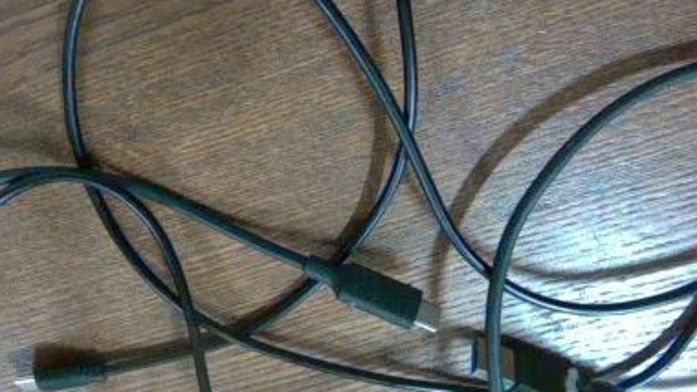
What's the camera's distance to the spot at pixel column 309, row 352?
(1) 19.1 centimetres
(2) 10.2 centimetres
(1)
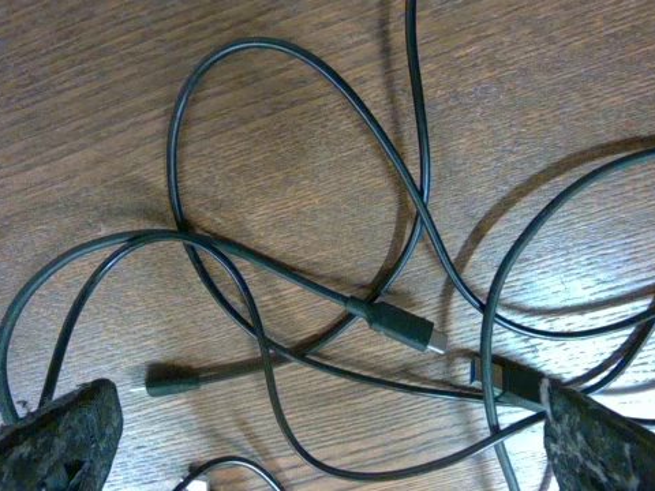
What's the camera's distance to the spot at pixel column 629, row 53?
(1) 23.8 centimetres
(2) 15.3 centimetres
(2)
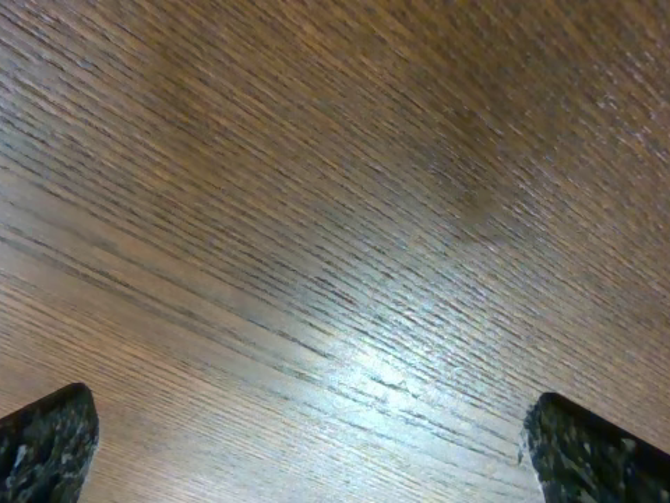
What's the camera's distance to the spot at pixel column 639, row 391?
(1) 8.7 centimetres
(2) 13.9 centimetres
(2)
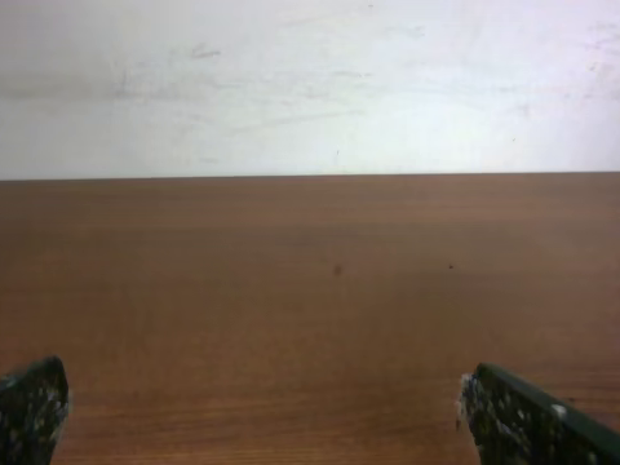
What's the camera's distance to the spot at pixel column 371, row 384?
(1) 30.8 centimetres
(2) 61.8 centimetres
(1)
